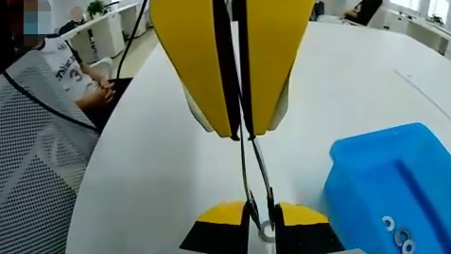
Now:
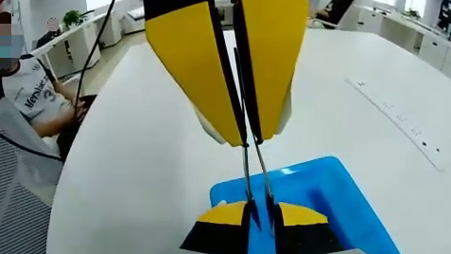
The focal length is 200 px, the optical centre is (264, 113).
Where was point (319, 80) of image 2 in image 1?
[373, 68]
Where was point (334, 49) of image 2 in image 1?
[377, 44]
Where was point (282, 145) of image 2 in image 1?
[359, 120]
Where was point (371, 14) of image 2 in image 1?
[397, 18]
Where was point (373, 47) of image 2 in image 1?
[410, 47]
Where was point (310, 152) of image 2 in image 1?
[384, 128]
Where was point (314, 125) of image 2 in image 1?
[381, 105]
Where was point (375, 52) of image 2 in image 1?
[412, 51]
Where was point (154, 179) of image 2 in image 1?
[230, 149]
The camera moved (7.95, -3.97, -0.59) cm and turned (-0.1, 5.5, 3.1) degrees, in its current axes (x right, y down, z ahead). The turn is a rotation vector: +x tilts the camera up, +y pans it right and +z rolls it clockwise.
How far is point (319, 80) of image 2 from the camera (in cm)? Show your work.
Match in image 1: (373, 68)
Lens distortion: too large to triangulate
Depth by eye ~ 41.7 cm
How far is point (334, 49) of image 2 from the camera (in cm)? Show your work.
Match in image 1: (377, 44)
Lens distortion: too large to triangulate
Depth by eye ~ 59.5 cm
